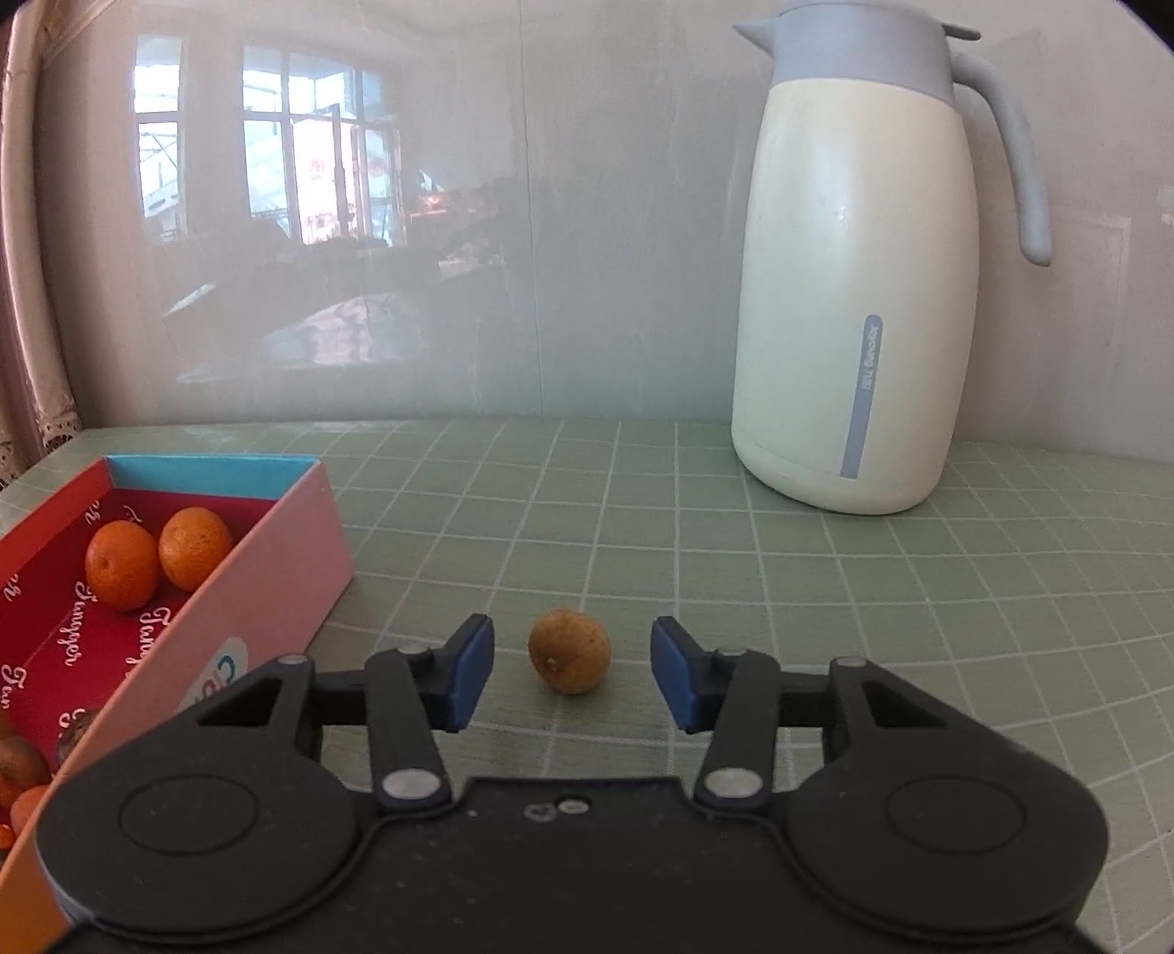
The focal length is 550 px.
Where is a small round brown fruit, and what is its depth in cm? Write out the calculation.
Location: (569, 652)
Edges: (528, 652), (610, 652)
Span in pixels = 610 - 528 = 82 px
Physical span ≈ 2.6 cm
Distance = focal length * physical span / span in pixels = 550 * 2.6 / 82 = 17.4 cm
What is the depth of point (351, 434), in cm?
36.9
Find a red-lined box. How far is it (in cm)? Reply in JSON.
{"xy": [294, 557], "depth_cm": 18.2}
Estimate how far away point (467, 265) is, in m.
0.362
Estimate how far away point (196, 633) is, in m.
0.128
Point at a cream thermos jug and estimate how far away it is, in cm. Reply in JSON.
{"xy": [859, 293], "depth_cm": 20.4}
